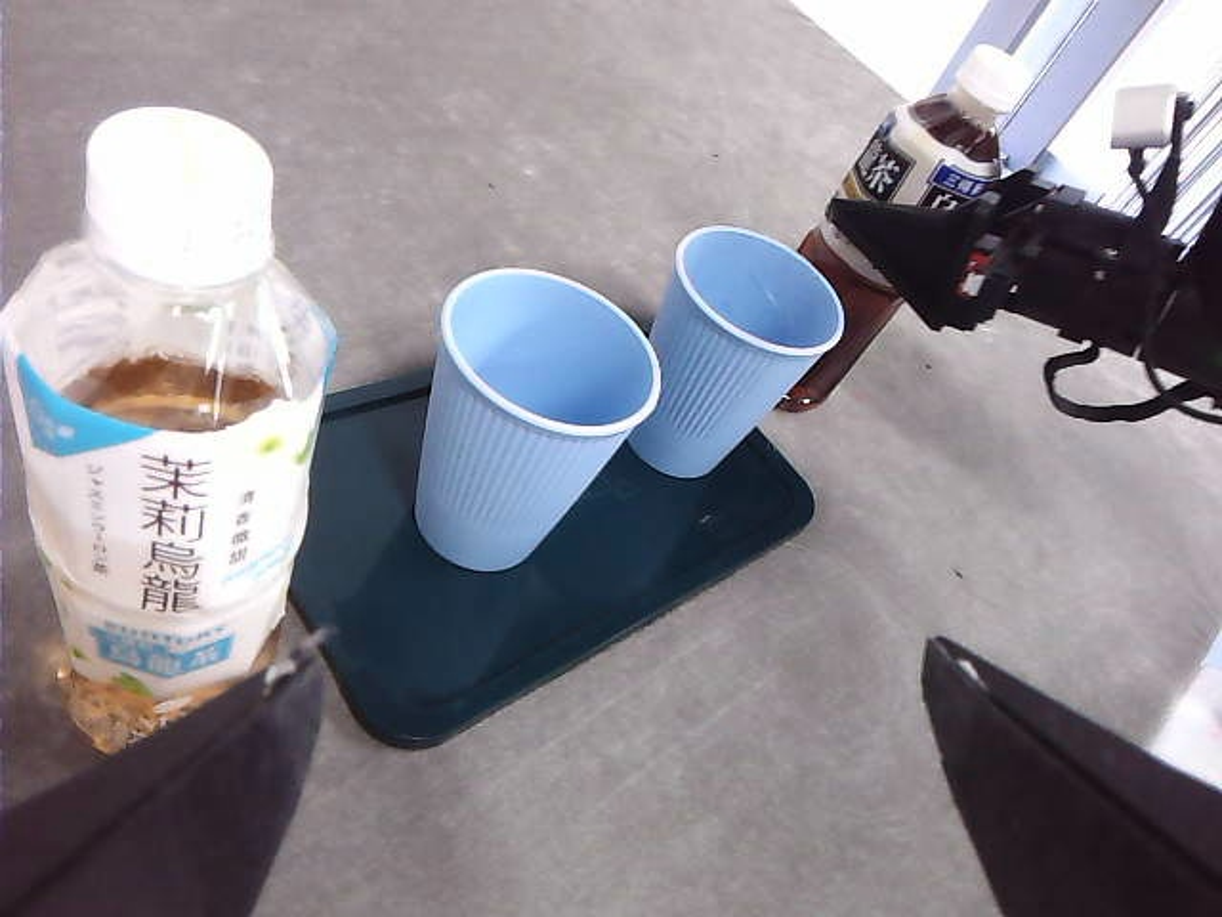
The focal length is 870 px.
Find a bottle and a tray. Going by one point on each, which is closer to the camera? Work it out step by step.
Bottle: at (167, 352), depth ~ 17.0 cm
Tray: at (440, 644), depth ~ 34.6 cm
Compare the depths: 17.0 < 34.6
Closer to the camera: bottle
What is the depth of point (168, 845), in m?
0.088
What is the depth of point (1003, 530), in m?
0.537
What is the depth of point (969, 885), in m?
0.368
